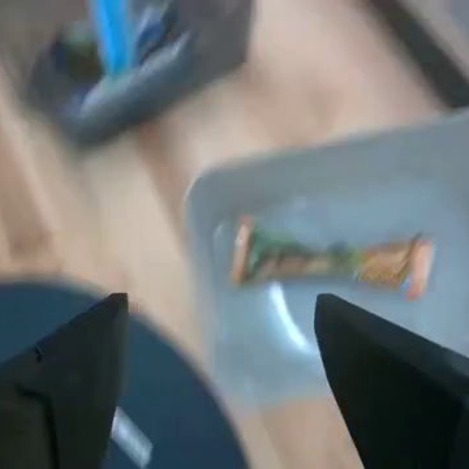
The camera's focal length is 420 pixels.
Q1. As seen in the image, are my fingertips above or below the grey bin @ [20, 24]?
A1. below

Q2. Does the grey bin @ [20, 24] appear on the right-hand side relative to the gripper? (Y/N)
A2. N

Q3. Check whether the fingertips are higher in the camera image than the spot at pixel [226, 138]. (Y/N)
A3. N

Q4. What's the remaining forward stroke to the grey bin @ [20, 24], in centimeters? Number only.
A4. 30.6

